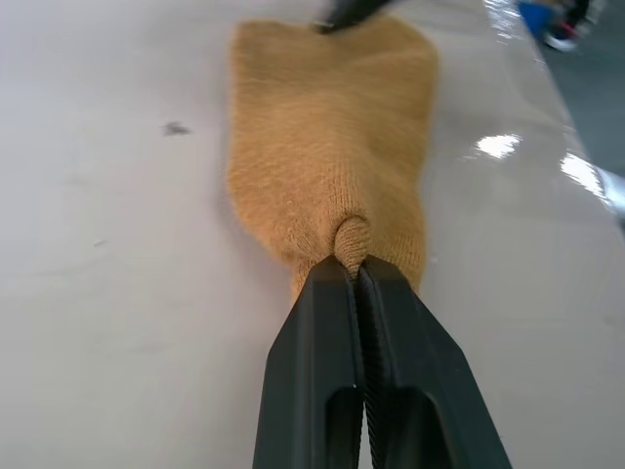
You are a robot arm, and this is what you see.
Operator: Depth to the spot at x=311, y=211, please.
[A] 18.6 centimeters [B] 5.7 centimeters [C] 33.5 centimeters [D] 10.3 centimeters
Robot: D
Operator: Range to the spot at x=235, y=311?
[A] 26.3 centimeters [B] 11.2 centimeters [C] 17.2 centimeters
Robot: B
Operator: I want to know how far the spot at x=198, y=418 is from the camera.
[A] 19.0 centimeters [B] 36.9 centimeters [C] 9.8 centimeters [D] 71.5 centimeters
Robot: C
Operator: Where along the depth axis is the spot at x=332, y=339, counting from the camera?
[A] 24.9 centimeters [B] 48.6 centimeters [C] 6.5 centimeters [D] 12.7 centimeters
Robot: C
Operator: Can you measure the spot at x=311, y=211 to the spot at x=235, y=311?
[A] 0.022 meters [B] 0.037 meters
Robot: B
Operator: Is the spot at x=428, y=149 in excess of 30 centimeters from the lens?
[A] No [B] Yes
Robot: A
